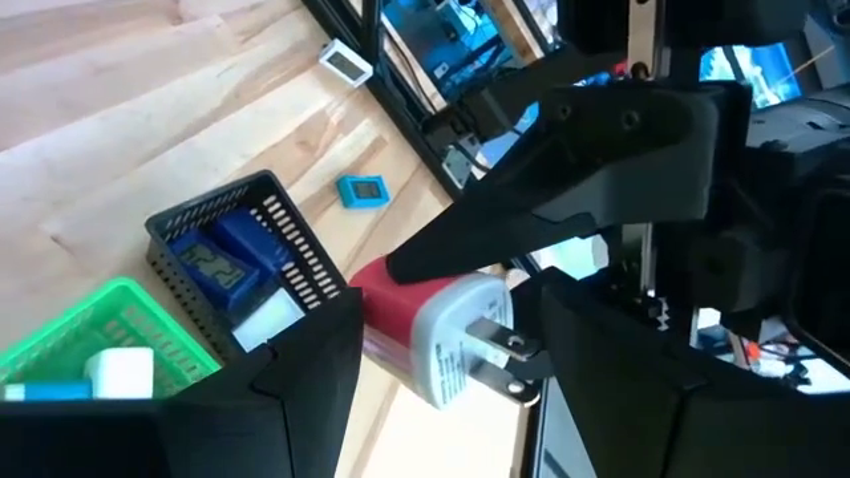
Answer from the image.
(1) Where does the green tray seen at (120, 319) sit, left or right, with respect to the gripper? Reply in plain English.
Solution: The green tray seen at (120, 319)? left.
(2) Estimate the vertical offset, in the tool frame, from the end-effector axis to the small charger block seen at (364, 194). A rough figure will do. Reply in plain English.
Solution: Go 3 inches down.
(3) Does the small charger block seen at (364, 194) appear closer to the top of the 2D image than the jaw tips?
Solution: Yes.
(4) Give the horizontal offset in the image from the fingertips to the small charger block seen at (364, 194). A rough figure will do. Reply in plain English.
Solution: Something like 3 inches left.
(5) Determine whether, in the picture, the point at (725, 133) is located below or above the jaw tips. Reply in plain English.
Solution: The point at (725, 133) appears above the jaw tips in the picture.
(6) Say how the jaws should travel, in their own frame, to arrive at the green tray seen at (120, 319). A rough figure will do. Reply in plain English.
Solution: It's 8 inches left, 3 inches down and 5 inches forward.
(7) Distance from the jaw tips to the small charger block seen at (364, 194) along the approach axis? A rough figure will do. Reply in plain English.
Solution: 15 inches.
